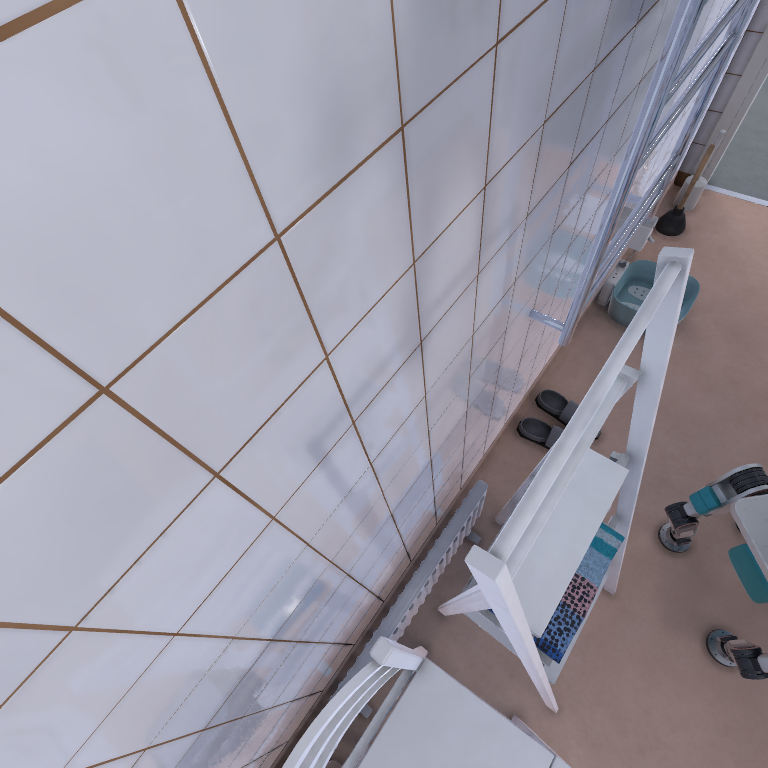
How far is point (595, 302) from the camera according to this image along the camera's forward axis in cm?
205.2

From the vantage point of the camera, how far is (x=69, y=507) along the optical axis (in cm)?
29.1

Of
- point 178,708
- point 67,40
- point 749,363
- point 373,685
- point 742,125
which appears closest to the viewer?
point 67,40

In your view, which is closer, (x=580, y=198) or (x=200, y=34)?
(x=200, y=34)

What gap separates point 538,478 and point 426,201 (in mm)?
295

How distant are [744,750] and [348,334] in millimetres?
1662

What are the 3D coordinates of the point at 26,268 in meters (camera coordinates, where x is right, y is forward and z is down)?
(-0.166, 0.207, -0.054)

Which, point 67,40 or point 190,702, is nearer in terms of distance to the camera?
point 67,40

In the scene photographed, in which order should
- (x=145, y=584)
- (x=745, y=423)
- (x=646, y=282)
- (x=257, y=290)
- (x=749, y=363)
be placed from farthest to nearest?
(x=646, y=282) → (x=749, y=363) → (x=745, y=423) → (x=145, y=584) → (x=257, y=290)

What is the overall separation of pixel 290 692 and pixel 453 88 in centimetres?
119.3

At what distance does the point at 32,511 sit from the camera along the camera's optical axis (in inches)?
10.65

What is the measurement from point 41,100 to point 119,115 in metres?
0.031

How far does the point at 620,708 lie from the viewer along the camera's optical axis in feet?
4.285

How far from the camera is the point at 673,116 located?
78.5 centimetres

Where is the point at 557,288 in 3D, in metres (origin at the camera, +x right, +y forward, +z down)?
(0.486, 1.249, -0.267)

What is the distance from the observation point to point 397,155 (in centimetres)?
38.7

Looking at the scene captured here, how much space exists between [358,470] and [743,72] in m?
2.436

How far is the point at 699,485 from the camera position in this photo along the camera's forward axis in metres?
1.594

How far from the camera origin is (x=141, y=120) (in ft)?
0.707

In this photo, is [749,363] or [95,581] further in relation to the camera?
[749,363]

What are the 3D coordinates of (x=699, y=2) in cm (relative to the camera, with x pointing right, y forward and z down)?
(37.1, 52.4, -44.8)

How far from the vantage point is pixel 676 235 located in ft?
7.207

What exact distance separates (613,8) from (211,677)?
1.070m
